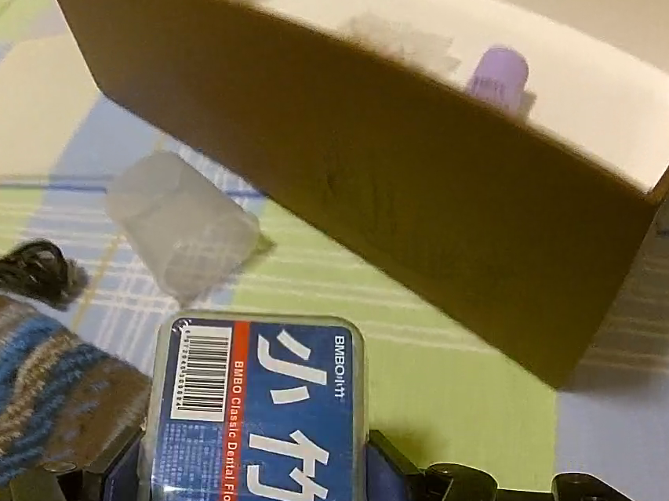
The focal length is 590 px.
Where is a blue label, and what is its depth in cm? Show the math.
Pixel: (251, 499)
Opposite edges: (154, 458), (354, 466)
Span in pixels = sqrt((354 - 154)^2 + (466 - 458)^2) = 200 px
Real span ≈ 4.3 cm
Depth = focal length * real span / span in pixels = 590 * 4.3 / 200 = 12.7 cm
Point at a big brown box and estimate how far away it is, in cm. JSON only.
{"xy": [220, 1], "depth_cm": 19.7}
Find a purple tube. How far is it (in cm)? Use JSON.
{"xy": [499, 78], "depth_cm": 27.5}
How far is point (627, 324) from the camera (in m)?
0.219
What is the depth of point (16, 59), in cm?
44.9
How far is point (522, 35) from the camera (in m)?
0.332
